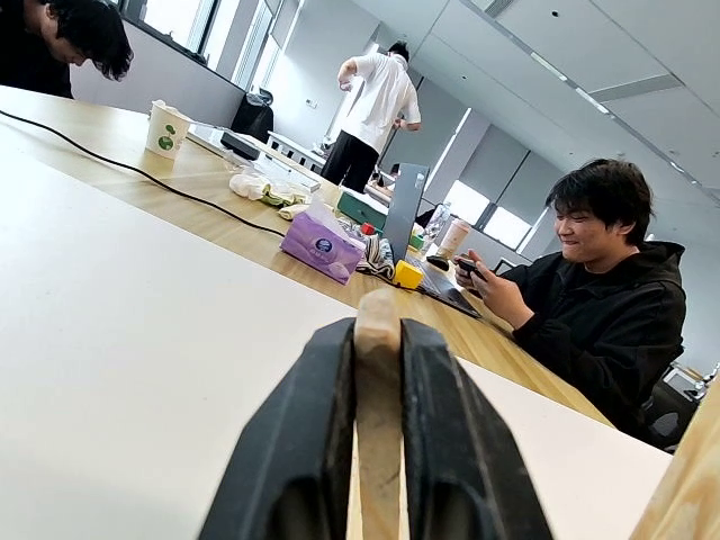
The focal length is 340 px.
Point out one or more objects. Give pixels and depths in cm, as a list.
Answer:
- purple tissue pack (324,243): 49.5 cm
- cup (167,128): 59.3 cm

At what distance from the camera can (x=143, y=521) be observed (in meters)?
0.134

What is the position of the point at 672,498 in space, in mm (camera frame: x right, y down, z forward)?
(135, 91, 150)

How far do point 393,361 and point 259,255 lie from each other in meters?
0.400

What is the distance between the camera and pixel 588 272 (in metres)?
0.843

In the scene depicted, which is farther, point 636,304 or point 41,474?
point 636,304

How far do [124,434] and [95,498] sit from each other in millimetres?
31

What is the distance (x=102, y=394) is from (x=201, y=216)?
1.136ft

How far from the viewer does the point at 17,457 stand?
0.129 m

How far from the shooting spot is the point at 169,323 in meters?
0.238

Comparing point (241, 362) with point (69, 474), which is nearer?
point (69, 474)

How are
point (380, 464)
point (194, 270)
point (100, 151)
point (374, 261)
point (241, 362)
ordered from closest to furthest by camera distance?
point (380, 464) < point (241, 362) < point (194, 270) < point (100, 151) < point (374, 261)

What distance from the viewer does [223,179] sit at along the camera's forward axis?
26.68 inches

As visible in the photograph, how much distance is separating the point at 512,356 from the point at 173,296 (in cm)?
59.5

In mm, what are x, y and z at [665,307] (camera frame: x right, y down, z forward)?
(615, 26, 709)

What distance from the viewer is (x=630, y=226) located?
30.28 inches

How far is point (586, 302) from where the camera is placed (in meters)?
0.814

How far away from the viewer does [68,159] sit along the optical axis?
405 millimetres
